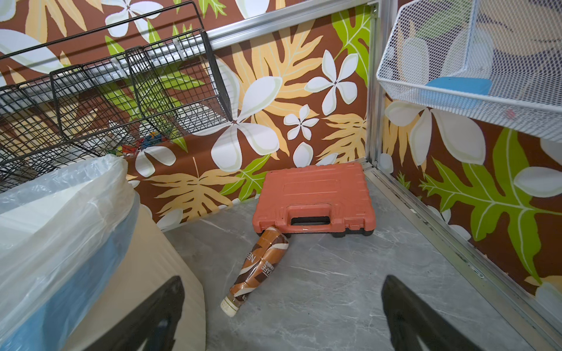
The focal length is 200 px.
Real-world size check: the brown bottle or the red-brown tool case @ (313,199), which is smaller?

The brown bottle

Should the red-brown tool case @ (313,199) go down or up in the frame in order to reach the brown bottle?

Down

